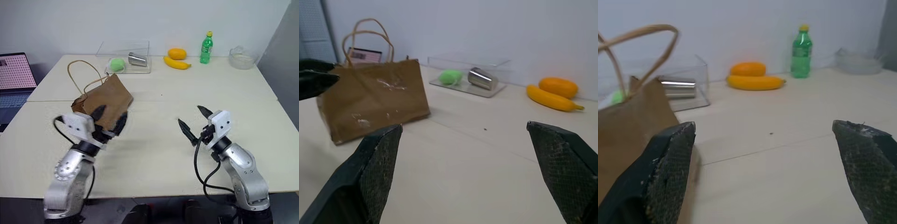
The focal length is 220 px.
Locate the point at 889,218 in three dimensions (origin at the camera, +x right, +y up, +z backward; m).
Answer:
(0.042, -0.032, -0.065)

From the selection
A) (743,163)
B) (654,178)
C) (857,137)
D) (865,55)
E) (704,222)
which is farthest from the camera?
(865,55)

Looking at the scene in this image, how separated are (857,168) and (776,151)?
0.265m

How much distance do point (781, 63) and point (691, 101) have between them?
36.8 cm

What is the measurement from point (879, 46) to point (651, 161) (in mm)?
1009

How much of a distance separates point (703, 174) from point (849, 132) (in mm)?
245

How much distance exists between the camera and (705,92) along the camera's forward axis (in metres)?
0.577

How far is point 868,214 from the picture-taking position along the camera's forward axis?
0.246ft

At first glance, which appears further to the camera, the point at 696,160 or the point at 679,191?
the point at 696,160

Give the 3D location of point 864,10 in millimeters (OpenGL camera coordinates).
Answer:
(430, 373, -795)

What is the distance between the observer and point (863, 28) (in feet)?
2.698

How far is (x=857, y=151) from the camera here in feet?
0.267

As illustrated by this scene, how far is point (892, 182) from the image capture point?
0.063 meters

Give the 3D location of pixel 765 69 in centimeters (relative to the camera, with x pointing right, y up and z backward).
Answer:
(5.6, 13.4, -69.2)

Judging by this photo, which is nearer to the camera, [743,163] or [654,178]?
[654,178]

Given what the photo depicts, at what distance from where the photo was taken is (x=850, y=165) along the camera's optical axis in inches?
3.42

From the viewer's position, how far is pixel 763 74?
68.9 centimetres

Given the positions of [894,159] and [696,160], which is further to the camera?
[696,160]

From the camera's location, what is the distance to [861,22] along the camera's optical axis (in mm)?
807

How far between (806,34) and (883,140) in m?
0.660

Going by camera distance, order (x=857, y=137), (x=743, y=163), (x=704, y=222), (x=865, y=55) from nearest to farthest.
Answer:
1. (x=857, y=137)
2. (x=704, y=222)
3. (x=743, y=163)
4. (x=865, y=55)

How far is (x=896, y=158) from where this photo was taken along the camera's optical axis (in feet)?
0.212

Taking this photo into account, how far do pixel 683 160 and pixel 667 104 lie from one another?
0.199m
